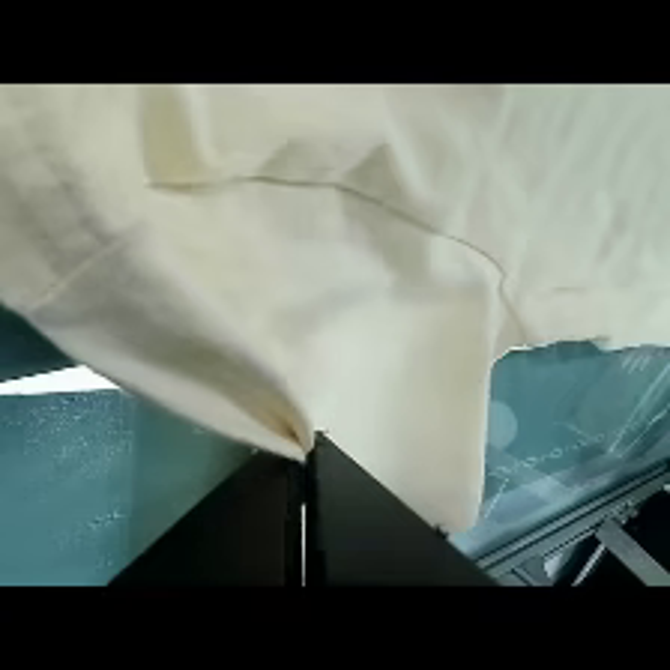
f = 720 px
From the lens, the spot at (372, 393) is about 24 cm away.
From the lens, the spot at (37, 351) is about 15 cm away.
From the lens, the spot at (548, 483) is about 45 cm away.
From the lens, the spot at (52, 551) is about 18 cm away.
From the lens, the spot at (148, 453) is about 18 cm away.
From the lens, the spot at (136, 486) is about 19 cm away.
